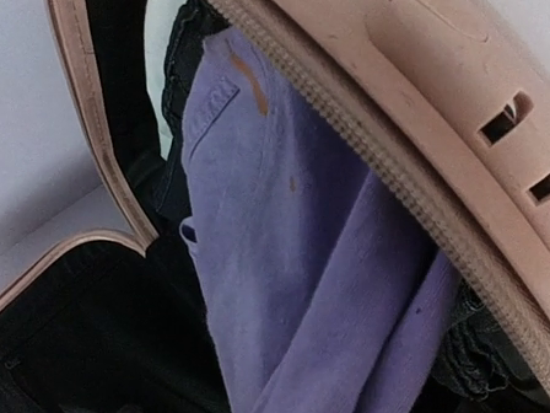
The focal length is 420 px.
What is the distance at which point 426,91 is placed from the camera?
0.08 m

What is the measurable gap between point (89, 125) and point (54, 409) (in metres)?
0.32

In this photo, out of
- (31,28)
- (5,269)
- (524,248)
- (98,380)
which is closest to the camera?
(524,248)

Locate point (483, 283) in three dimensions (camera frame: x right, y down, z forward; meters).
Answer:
(0.039, 0.014, 0.071)

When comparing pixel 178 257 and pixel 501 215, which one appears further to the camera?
pixel 178 257

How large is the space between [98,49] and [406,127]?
0.23m

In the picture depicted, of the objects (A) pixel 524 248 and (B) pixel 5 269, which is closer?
(A) pixel 524 248

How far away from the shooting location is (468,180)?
0.241 ft

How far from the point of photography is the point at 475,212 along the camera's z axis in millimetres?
71

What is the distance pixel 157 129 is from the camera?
0.37 meters

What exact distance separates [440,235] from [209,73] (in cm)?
11.0

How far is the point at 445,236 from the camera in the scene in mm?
72

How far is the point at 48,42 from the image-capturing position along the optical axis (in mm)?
368

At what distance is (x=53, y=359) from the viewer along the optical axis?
0.42 meters

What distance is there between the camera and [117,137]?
350 millimetres

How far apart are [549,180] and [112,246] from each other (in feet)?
1.57

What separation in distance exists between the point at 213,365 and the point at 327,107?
1.416ft

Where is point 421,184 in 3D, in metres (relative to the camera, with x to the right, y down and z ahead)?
(0.026, -0.004, 0.072)

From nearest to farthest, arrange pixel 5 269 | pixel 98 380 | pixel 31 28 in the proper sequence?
pixel 31 28 < pixel 98 380 < pixel 5 269

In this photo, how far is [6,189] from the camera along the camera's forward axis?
0.47 meters

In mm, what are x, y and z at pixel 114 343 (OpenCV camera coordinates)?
(-184, 154, 442)

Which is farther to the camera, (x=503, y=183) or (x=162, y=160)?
(x=162, y=160)

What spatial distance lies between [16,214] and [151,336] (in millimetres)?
268
